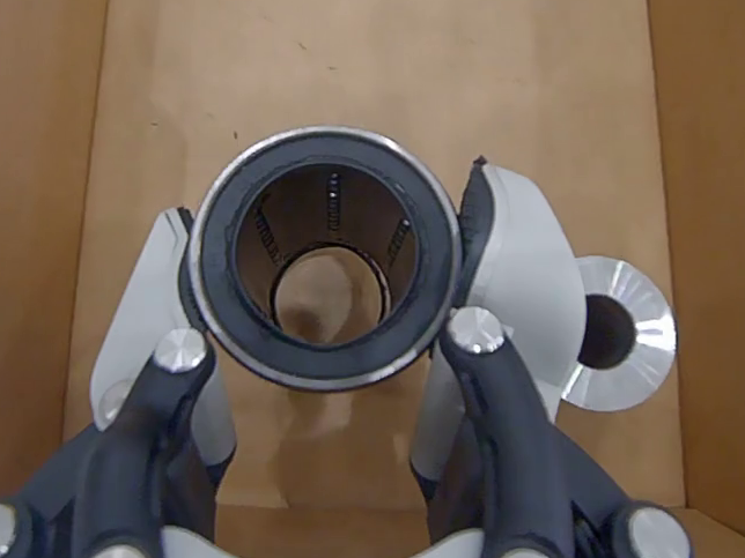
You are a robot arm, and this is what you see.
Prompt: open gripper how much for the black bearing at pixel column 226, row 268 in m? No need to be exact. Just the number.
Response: 0.05

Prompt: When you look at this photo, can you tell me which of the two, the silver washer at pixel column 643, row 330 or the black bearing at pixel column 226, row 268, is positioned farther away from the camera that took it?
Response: silver washer

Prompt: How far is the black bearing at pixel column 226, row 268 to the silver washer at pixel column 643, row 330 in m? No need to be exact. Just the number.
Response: 0.10

